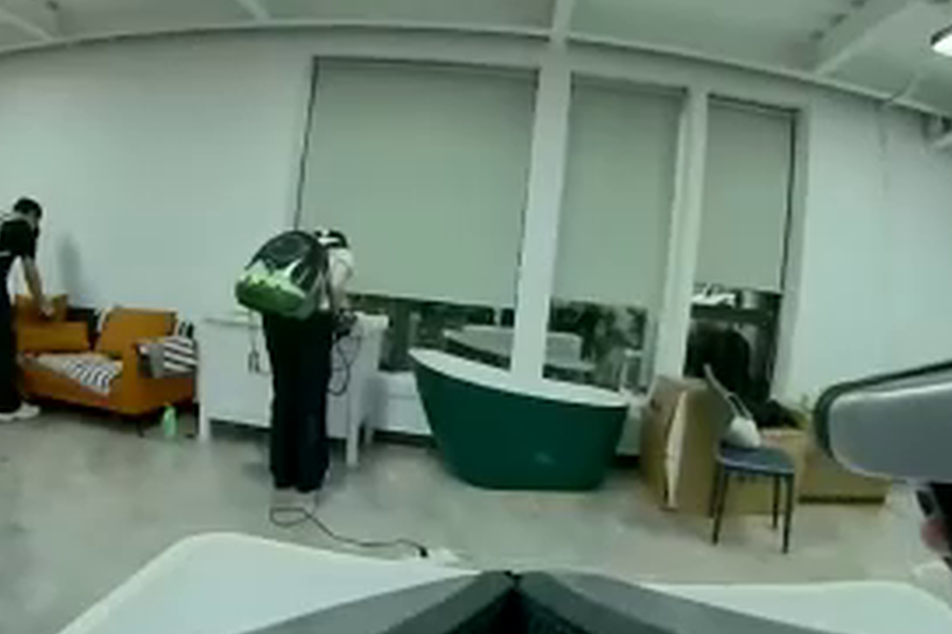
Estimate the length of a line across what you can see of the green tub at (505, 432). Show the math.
Actual size ≈ 104.5 cm
Edges: (423, 410), (614, 454)
Size in the image = √((614 - 423)² + (454 - 410)²) = 196 px
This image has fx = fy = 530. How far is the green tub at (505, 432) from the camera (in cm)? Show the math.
Distance = focal length × actual size / size in the image = 530 × 104.5 / 196 = 282.6 cm
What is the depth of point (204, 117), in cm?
320.5
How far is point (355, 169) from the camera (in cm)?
333.0
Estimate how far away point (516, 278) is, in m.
3.381
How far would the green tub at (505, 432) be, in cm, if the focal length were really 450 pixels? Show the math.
Distance = focal length × actual size / size in the image = 450 × 104.5 / 196 = 239.9 cm
